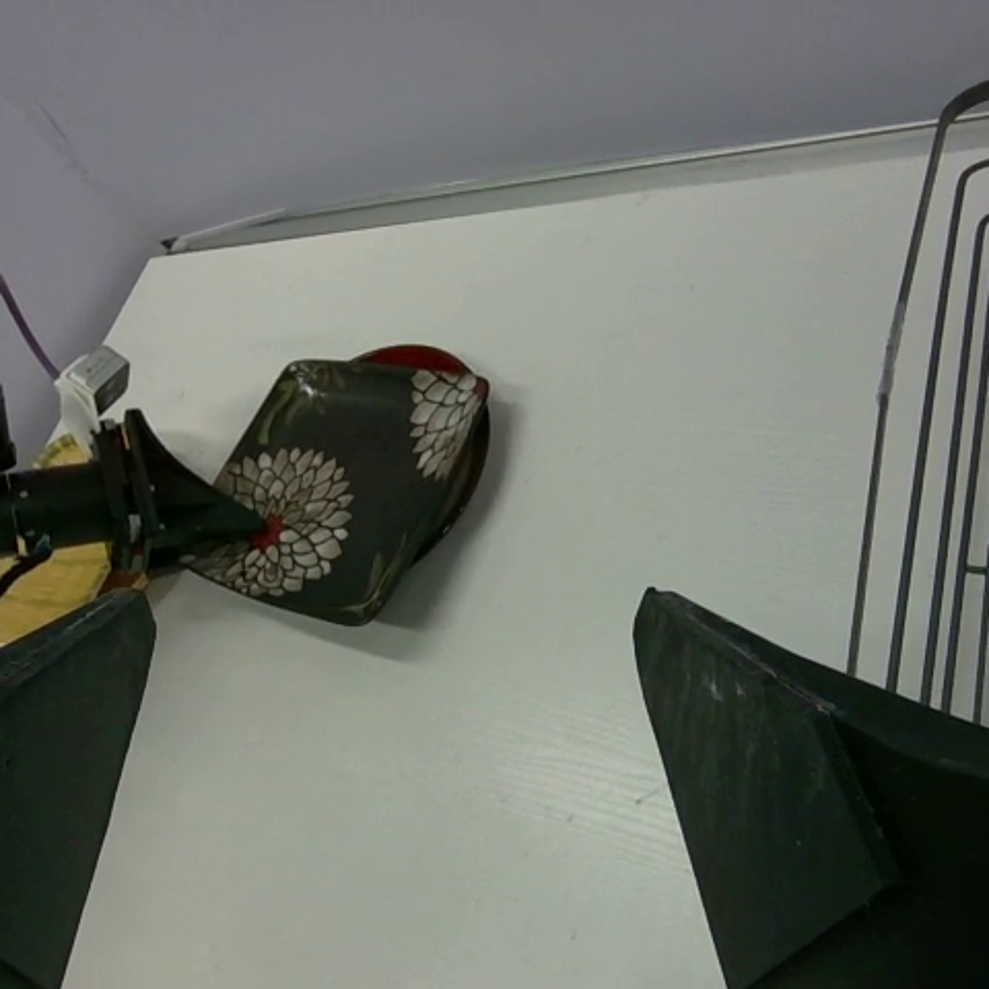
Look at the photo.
is the gripper right of the squarish black floral plate at pixel (334, 497)
Reply YES or NO.
Answer: YES.
How far forward is the squarish black floral plate at pixel (334, 497), measured from the fingertips along where the gripper points (inches)?
Answer: Roughly 11.2 inches.
